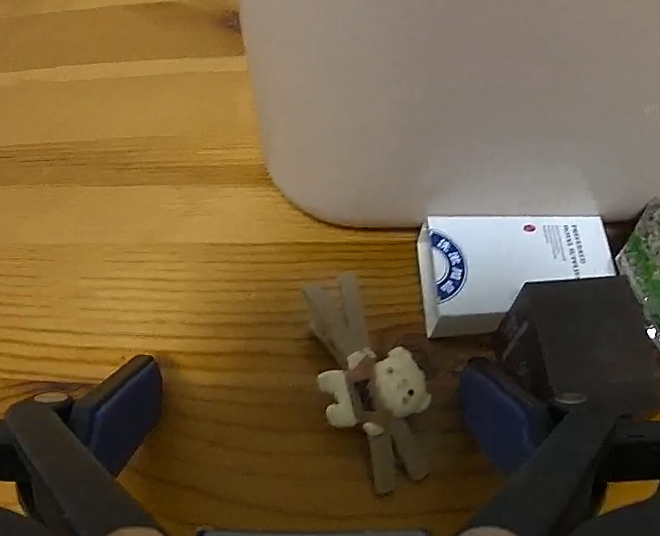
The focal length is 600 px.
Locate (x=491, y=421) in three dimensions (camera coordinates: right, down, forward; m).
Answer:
(0.035, 0.033, 0.123)

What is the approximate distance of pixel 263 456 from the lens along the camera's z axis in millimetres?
153

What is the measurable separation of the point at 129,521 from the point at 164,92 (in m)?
0.20

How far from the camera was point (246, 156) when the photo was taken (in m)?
0.21

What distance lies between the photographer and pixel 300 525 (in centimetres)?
14.3

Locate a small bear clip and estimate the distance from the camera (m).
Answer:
(381, 396), 0.152 m

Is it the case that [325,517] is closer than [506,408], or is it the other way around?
[506,408]

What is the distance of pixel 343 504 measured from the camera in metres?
0.15

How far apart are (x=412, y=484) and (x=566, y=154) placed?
0.314 feet

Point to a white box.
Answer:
(506,271)

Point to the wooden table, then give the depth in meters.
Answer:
(55, 198), 0.196 meters

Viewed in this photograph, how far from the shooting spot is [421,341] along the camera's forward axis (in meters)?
0.17

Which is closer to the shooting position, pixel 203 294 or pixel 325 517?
pixel 325 517

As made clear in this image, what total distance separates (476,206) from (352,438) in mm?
74

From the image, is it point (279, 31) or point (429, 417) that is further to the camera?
point (429, 417)

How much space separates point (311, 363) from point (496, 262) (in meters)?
0.06

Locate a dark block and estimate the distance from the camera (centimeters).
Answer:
[579, 343], 13.8 centimeters

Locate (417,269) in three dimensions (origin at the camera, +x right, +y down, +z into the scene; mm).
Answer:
(27, 1, 186)

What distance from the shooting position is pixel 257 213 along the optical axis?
19.6cm

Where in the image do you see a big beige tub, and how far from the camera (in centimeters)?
[514,37], 11.6 centimeters

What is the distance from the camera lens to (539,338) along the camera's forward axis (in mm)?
139

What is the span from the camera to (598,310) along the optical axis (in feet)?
0.47
